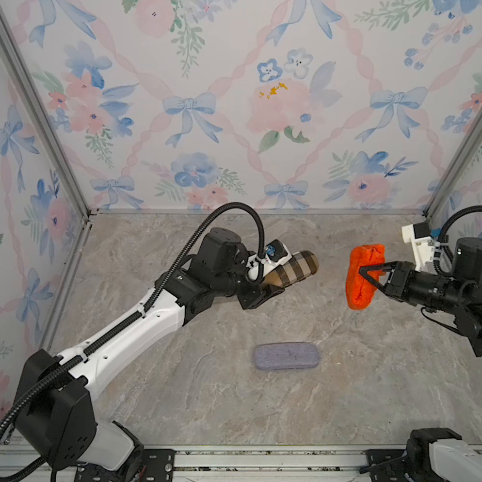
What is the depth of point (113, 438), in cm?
58.9
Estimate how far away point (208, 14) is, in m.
0.821
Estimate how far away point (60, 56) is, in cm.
87.7
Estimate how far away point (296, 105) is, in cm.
98.9
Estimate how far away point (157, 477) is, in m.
0.748
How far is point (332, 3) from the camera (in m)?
0.801
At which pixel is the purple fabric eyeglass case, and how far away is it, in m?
(266, 356), 0.885 m
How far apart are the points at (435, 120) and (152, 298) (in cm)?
93.7
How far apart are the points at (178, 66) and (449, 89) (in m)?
0.700
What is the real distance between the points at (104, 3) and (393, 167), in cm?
90.0
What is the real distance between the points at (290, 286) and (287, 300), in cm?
26.8
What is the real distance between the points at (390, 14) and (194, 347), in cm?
91.4
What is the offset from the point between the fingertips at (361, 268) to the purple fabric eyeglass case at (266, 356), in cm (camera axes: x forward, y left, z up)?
18.3, 16.8, -22.3
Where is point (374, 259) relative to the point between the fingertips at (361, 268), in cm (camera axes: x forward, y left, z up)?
-2.0, -1.9, 1.8
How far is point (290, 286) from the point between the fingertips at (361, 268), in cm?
14.7
